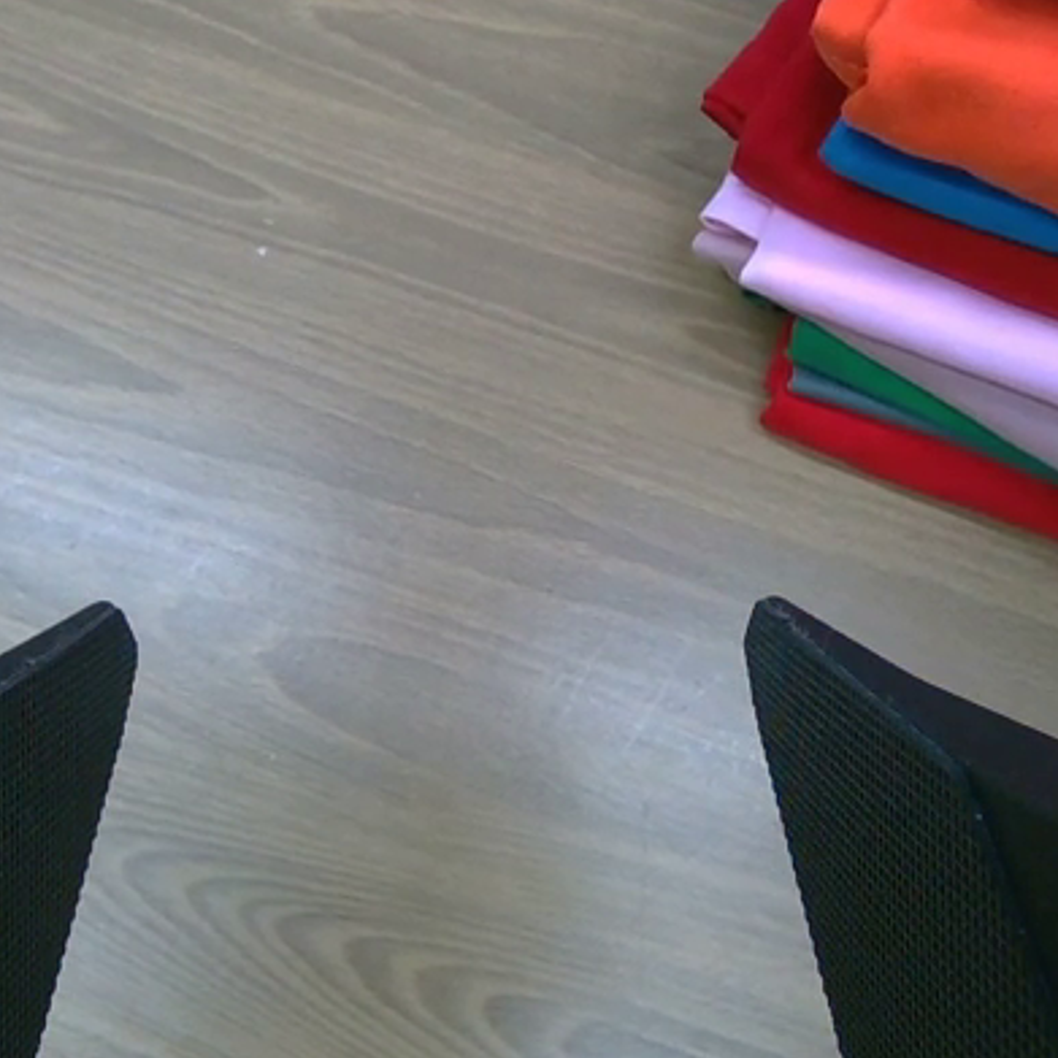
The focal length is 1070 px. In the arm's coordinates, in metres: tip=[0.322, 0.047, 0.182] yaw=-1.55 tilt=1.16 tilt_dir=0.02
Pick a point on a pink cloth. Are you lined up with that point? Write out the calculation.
Pink cloth: pixel (837, 282)
Where the gripper would land if it went straight down: (455, 715)
Error right in the image ≈ 0.102 m
Error up in the image ≈ 0.104 m
Image right, in the arm's axes = (cos(yaw), sin(yaw)) = (cos(-1.55), sin(-1.55)) = (0.021, -1.000)
Image up, in the arm's axes = (-sin(yaw), cos(yaw)) = (1.000, 0.021)
Move = error right · image right + error up · image up = 0.102 · (0.021, -1.000) + 0.104 · (1.000, 0.021) = (0.106, -0.100) m
Goal = tip + move = (0.322, 0.047) + (0.106, -0.100) = (0.428, -0.053) m
Distance to move = √(0.106² + (-0.100)²) = 0.146 m
Lined up (within 0.02 m)? 0.146 ≥ 0.02, so no
